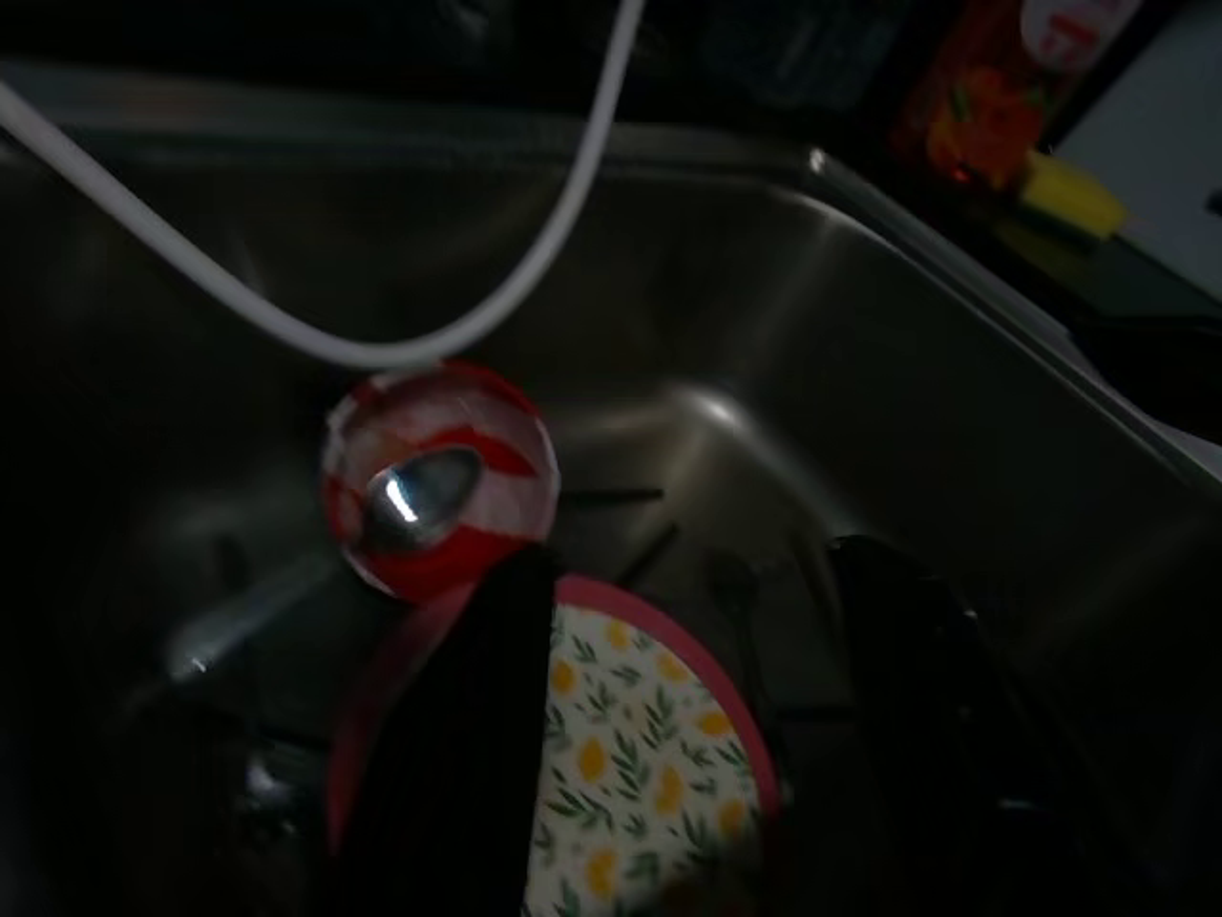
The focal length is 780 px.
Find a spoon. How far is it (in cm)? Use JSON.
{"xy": [417, 497], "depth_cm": 37.4}
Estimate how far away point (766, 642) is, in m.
0.46
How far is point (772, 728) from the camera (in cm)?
41.1
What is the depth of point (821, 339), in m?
0.53
